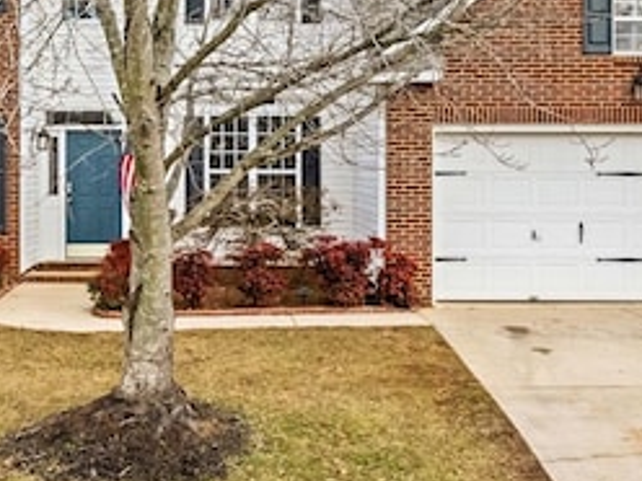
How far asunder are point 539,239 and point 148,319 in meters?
6.74

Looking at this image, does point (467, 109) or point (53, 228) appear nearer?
point (467, 109)

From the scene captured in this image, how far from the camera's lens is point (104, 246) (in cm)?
1392

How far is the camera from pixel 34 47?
12821 mm

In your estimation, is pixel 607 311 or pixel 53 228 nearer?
pixel 607 311

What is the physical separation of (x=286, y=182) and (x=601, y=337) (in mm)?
5128

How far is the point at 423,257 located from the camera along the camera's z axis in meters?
11.3

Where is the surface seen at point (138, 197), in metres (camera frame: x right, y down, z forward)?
(-1.18, -0.28, 5.91)

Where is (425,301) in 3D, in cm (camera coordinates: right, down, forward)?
(124, 71, 1136)

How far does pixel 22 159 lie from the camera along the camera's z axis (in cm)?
1275

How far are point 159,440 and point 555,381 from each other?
3.62 meters

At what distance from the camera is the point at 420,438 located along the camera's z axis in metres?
6.59

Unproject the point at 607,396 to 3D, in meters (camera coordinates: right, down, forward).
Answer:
(2.21, 1.20, 7.54)

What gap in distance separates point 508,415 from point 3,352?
4706 millimetres

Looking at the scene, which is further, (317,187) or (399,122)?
(317,187)

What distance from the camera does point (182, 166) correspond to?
666 centimetres

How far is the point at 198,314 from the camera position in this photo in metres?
10.5

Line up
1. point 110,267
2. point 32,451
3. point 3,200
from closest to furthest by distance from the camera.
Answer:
point 32,451, point 110,267, point 3,200

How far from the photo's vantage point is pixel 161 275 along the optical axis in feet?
19.9

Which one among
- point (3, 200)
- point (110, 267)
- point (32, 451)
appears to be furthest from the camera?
point (3, 200)

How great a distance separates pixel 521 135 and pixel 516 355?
3.55 metres

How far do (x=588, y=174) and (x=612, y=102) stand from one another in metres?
0.91

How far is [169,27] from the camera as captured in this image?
19.5 feet
